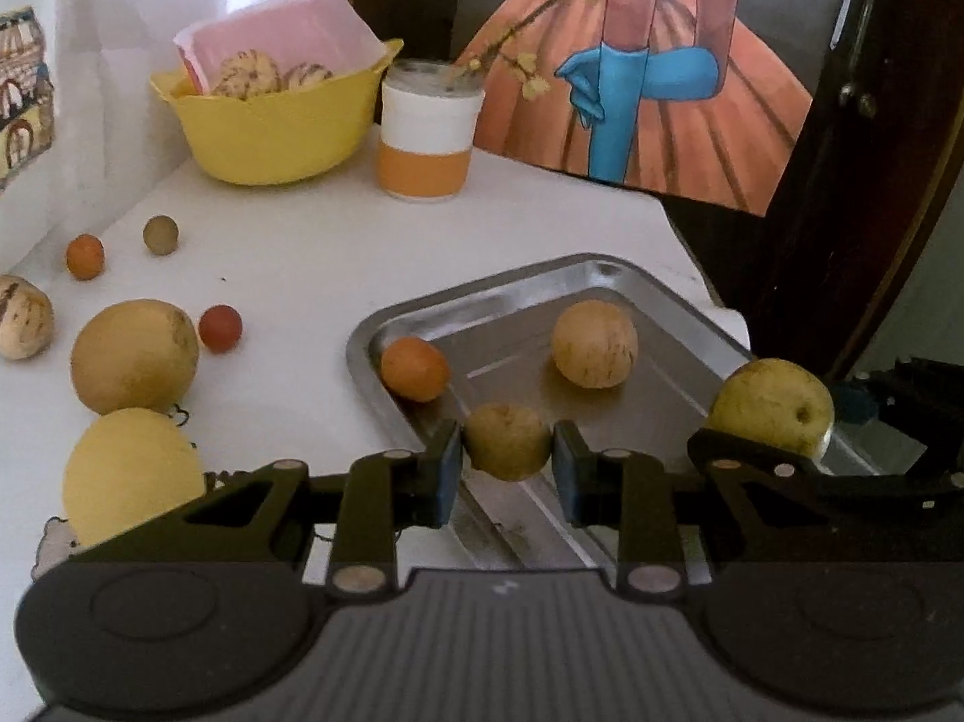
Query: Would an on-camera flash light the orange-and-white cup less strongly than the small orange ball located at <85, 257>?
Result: Yes.
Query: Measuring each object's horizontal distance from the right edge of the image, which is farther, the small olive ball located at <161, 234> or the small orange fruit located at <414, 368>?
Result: The small olive ball.
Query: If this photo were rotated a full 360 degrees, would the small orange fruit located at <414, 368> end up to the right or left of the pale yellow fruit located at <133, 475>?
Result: Right.
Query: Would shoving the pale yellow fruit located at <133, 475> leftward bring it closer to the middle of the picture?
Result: No.
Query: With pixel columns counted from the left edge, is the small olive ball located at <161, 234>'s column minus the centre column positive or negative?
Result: Negative.
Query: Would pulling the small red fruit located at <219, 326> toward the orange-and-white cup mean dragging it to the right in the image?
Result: Yes.
